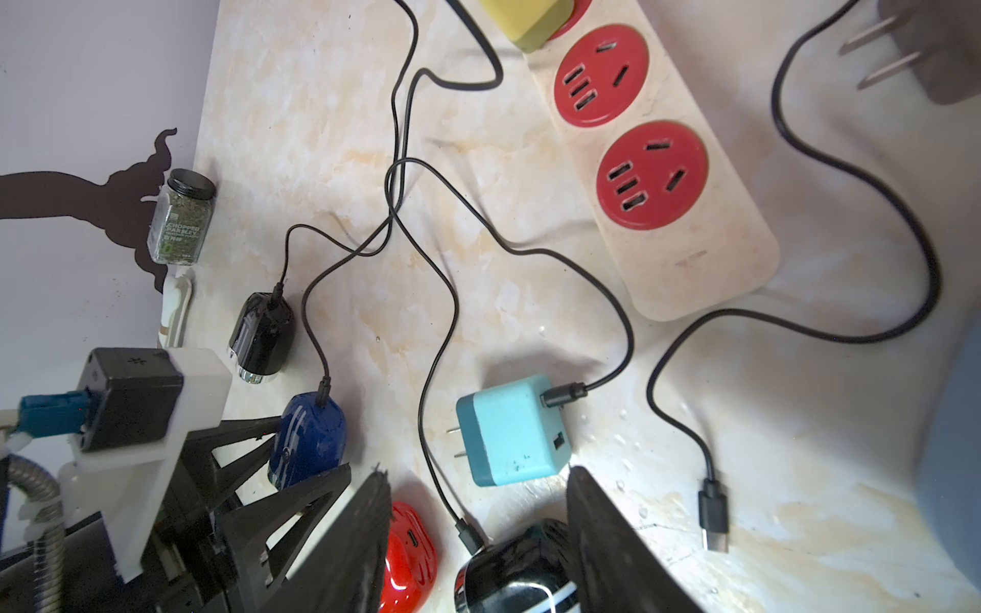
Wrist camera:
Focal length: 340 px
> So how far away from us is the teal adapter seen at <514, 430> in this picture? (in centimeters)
Approximately 15.9cm.
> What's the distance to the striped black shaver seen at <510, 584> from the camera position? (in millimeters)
Its depth is about 152mm.
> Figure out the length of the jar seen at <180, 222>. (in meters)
My estimate is 0.114m.
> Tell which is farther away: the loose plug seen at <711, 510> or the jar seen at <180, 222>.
The jar is further away.
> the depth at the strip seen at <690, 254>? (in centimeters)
About 12.0cm.
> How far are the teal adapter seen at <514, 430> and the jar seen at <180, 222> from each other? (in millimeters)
About 471mm apart.
